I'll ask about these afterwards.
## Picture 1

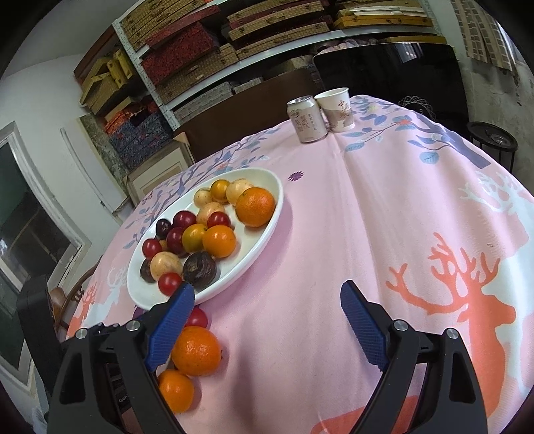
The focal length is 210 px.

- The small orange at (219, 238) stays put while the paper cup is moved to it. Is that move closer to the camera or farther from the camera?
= closer
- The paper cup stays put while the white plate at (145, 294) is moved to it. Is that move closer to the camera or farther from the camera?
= farther
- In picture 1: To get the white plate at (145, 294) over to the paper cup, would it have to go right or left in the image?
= right
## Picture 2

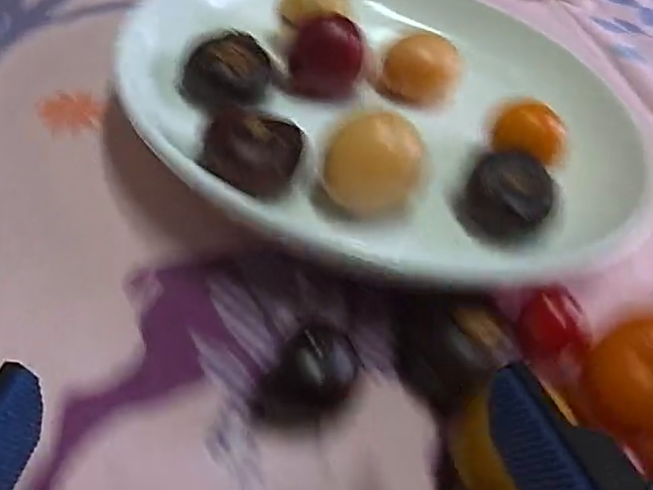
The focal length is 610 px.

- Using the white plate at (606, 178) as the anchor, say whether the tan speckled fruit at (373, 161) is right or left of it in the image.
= left
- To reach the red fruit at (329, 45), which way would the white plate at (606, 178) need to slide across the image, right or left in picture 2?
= left
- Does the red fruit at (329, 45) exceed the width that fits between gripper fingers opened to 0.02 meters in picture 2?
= yes
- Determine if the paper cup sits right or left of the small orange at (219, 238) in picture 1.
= right
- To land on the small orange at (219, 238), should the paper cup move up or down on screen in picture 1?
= down
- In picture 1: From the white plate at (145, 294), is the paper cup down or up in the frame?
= up
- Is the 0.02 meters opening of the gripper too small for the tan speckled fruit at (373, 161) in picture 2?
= yes
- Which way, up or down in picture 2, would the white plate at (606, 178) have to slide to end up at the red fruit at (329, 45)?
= up
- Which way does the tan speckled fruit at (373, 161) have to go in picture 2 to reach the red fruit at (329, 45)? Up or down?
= up
